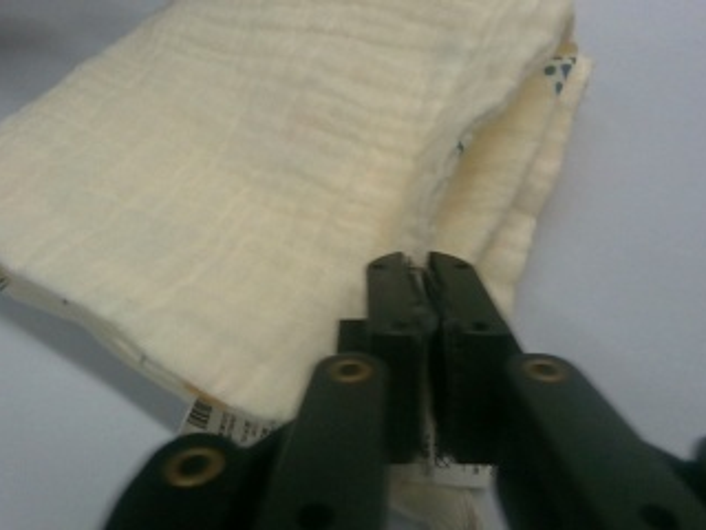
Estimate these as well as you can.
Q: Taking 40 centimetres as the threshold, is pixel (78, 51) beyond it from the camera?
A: No.
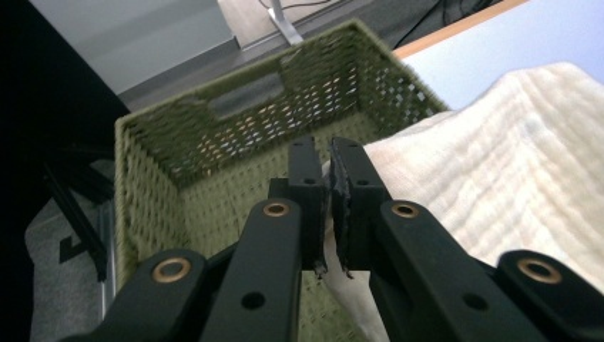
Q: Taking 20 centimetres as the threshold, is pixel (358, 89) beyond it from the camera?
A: Yes.
